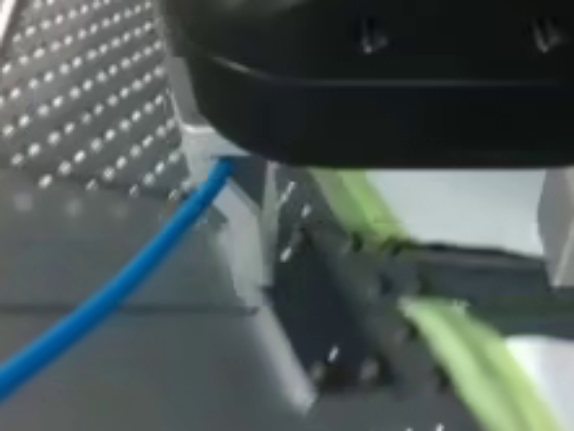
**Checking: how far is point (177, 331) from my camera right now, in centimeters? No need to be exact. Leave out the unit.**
31

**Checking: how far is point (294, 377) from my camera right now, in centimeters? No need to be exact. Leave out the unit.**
32

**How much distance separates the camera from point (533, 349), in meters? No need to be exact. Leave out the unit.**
0.42

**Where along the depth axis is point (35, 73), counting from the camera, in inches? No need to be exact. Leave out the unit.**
16

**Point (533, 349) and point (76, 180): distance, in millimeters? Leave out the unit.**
252

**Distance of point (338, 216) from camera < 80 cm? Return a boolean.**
true

